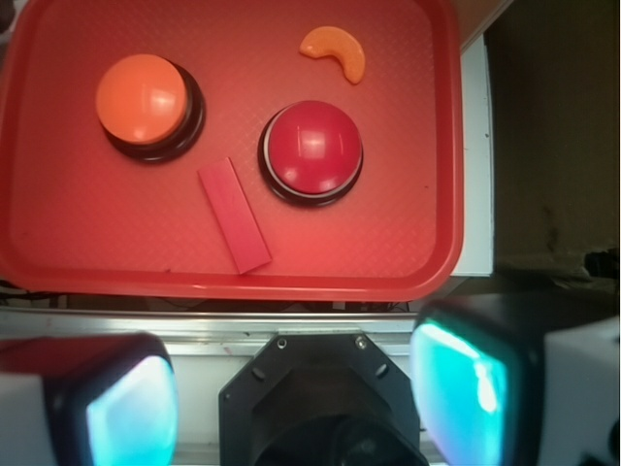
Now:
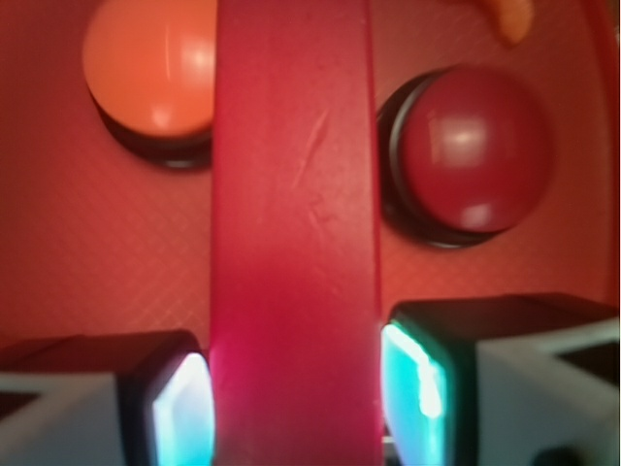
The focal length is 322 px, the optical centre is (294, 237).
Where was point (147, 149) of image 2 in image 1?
[131, 151]
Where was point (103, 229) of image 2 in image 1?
[105, 199]
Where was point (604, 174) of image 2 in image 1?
[427, 161]
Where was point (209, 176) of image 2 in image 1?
[168, 167]
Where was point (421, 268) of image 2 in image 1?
[297, 221]
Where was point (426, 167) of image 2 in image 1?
[282, 157]
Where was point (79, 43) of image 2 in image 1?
[91, 89]
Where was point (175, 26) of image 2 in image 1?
[146, 85]
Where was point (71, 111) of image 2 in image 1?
[87, 129]
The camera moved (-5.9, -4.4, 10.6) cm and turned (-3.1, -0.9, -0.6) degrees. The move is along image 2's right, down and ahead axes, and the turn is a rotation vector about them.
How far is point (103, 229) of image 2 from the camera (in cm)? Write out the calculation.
Match in image 1: (105, 199)
Lens distortion: too large to triangulate
Estimated depth ≈ 15.6 cm
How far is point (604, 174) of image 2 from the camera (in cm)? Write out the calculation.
Match in image 1: (427, 161)
Lens distortion: too large to triangulate
Estimated depth ≈ 16.8 cm
